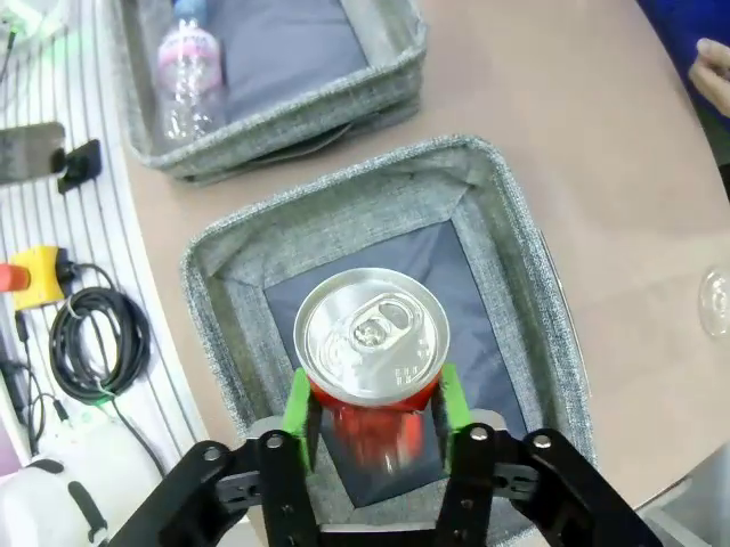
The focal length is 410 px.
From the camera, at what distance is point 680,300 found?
0.333 metres

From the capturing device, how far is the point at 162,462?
0.448m

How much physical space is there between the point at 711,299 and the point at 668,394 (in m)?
0.114

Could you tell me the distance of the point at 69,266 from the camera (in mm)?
449

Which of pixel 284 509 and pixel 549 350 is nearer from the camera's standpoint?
pixel 284 509

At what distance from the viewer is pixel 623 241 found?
333 mm

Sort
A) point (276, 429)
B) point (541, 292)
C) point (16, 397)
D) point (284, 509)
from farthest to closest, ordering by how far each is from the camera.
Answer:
point (16, 397) → point (541, 292) → point (276, 429) → point (284, 509)

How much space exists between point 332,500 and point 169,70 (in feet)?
1.244

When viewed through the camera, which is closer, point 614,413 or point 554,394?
point 554,394

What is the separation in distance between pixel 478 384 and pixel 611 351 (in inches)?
5.38

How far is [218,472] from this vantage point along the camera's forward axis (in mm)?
90

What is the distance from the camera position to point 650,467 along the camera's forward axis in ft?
1.077

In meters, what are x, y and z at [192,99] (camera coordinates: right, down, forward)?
(-0.134, -0.140, 0.278)

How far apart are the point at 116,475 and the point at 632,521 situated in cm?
48.5

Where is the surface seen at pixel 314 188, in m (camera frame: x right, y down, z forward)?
(-0.032, -0.056, 0.246)

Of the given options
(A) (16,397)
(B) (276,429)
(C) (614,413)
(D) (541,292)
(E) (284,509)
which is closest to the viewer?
(E) (284,509)

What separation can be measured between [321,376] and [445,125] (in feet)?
0.924

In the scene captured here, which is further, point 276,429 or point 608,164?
point 608,164

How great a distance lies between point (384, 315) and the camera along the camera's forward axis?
12.1cm

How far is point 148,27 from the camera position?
31.7 centimetres

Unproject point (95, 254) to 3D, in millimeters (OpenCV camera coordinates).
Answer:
(-361, -35, 469)

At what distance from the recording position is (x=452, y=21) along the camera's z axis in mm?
337

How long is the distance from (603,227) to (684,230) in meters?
0.111
